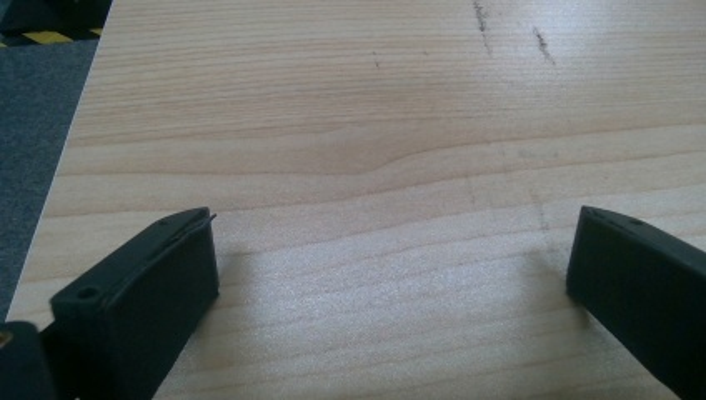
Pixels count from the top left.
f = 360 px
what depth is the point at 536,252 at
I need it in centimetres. 10.7 centimetres
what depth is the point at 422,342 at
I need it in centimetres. 9.6 centimetres
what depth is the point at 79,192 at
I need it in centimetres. 11.6 centimetres
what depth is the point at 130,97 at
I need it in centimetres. 13.1 centimetres
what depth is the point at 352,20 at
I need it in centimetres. 14.7 centimetres
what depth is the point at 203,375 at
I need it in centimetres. 9.3 centimetres
